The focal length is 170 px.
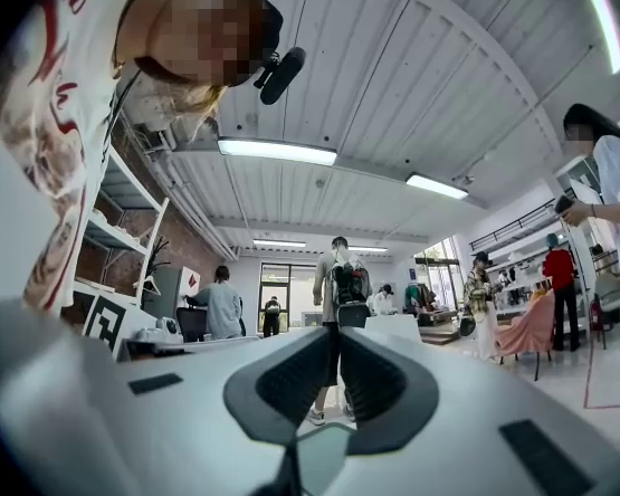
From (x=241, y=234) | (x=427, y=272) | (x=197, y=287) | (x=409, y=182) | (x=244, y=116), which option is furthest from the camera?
(x=427, y=272)

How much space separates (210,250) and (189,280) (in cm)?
221.9

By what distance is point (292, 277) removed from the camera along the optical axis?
517.6cm

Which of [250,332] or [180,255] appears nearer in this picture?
[180,255]

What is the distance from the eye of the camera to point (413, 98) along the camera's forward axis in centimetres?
116.1

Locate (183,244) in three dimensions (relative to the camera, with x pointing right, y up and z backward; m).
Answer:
(-2.428, 0.063, -2.912)

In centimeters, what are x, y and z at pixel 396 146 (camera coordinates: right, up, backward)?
(106.3, 129.8, -176.3)

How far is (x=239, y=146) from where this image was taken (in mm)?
1501

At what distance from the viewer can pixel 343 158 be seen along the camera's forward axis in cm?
200.5

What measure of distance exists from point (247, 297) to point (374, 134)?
16.588 feet

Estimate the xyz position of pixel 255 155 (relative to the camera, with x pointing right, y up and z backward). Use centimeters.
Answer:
(-59.2, 95.5, -161.6)

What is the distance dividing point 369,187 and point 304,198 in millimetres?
1137

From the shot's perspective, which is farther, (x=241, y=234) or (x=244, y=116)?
(x=241, y=234)

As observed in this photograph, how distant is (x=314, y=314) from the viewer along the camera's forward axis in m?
2.203

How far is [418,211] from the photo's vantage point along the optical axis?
10.116 feet

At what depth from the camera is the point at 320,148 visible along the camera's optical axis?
1.552 m

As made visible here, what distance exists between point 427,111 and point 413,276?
5349mm

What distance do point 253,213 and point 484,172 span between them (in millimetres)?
4407

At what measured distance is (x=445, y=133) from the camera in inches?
55.77

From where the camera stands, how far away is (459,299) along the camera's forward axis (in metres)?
4.741

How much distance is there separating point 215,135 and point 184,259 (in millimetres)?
2350

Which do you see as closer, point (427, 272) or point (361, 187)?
point (361, 187)

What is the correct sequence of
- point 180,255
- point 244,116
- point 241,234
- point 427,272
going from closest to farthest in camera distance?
point 244,116 → point 180,255 → point 241,234 → point 427,272
